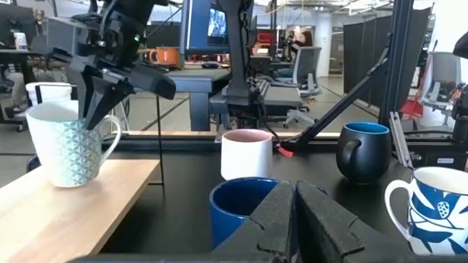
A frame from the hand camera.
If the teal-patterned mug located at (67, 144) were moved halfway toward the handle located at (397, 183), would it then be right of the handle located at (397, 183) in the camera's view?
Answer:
no
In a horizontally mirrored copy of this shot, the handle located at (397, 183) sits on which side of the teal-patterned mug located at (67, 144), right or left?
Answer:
left
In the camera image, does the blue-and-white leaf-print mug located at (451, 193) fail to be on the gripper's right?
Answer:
no
